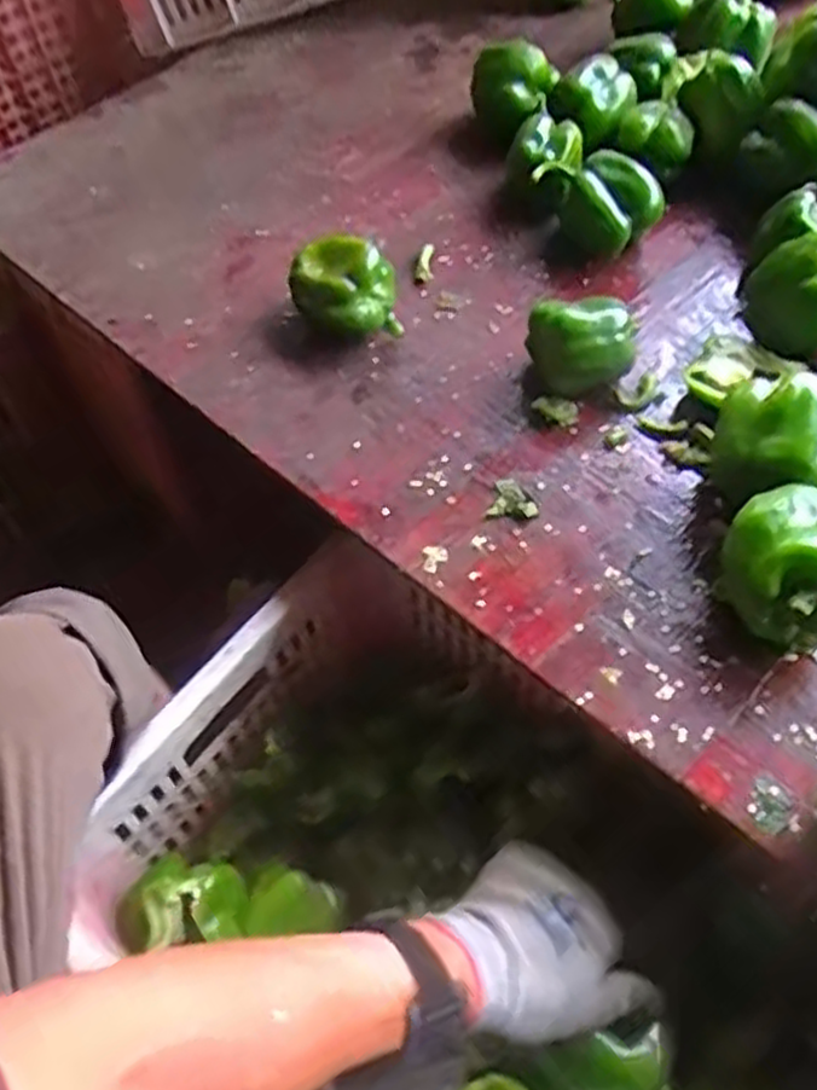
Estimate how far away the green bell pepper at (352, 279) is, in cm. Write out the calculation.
Endpoints: (287, 284), (396, 284)
True span ≈ 8.8 cm
Span in pixels = 396 - 287 = 109 px
Focal length ≈ 870 px
Depth = focal length * true span / span in pixels = 870 * 8.8 / 109 = 70.2 cm
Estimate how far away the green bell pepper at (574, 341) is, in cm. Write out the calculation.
Endpoints: (525, 346), (636, 346)
True span ≈ 8.2 cm
Span in pixels = 636 - 525 = 111 px
Depth = focal length * true span / span in pixels = 870 * 8.2 / 111 = 64.3 cm
